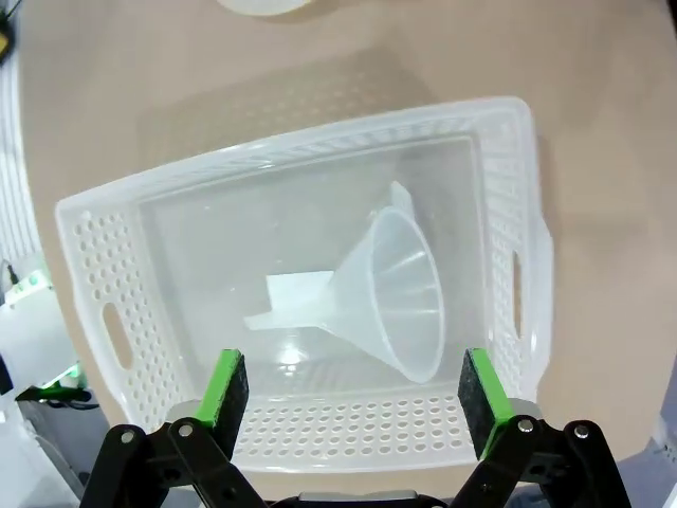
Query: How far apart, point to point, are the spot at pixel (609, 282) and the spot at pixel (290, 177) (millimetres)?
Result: Around 251 mm.
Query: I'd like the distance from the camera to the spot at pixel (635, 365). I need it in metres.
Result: 0.255 m from the camera.
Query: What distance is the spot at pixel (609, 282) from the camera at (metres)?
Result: It's roughly 0.240 m from the lens.
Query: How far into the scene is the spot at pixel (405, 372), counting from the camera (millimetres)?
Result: 286 mm or so.
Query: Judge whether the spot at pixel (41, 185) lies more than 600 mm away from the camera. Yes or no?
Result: No.
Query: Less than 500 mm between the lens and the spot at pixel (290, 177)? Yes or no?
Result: Yes.
